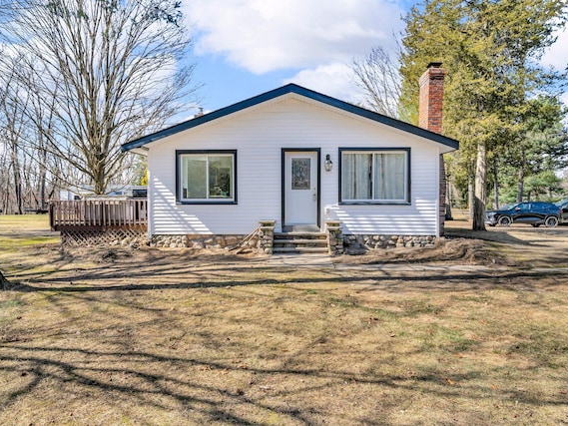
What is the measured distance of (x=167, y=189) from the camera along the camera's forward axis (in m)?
11.4

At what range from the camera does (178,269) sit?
8.47 m

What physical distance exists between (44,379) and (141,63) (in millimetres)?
16054

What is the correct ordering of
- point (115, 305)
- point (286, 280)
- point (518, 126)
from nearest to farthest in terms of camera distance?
point (115, 305), point (286, 280), point (518, 126)

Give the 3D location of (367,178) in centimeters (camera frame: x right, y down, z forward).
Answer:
(232, -97, 1134)

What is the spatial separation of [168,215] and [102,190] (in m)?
6.91

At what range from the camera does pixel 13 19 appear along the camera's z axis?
851cm

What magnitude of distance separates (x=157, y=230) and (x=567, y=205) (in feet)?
69.5

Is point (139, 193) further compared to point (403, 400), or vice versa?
point (139, 193)

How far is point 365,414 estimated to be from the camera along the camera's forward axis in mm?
2923

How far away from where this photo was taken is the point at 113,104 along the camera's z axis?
16664 mm

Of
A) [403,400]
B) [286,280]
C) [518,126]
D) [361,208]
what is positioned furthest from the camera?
[518,126]

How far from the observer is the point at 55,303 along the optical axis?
5746 mm

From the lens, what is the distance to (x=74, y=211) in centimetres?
1184

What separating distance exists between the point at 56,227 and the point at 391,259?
938 cm

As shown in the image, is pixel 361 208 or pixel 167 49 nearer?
pixel 361 208

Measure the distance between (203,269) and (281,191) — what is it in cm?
373

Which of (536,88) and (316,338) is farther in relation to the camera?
(536,88)

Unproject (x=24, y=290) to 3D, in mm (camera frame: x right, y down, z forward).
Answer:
(-4039, 1212, 6382)

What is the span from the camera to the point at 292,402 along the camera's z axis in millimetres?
3092

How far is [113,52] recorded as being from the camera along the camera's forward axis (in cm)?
1618

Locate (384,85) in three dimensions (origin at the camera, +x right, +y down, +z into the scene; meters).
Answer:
(6.52, -8.26, 26.54)

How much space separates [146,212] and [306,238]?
4770 millimetres
